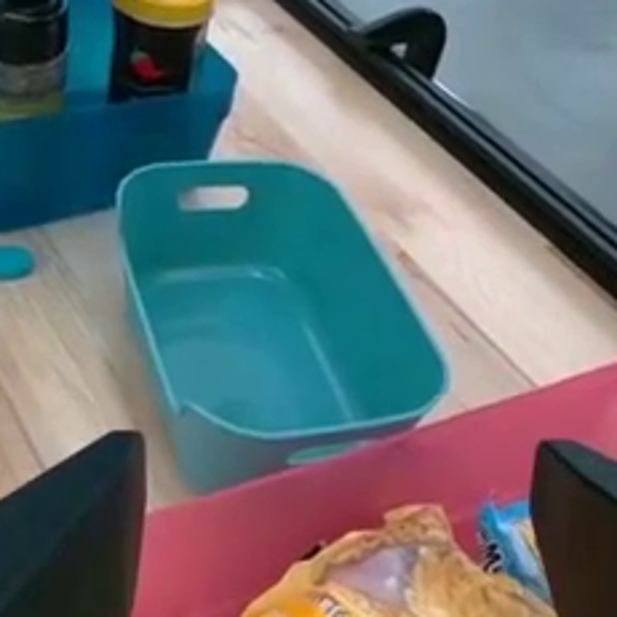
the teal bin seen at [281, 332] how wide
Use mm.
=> ~113 mm
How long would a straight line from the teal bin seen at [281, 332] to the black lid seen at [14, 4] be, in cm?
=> ~18.7 cm
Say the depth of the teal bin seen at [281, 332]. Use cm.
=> ~40.9 cm
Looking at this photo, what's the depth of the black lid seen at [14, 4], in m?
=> ~0.373 m
